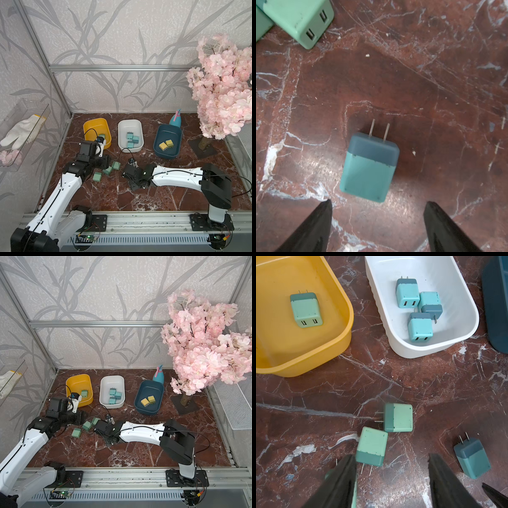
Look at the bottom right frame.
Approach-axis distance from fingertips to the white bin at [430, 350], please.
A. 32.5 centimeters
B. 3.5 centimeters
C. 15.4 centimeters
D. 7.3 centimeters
C
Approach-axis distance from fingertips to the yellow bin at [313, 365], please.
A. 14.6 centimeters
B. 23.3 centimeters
A
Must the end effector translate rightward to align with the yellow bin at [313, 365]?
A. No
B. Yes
A
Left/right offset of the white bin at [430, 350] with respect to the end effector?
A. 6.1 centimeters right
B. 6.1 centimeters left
A
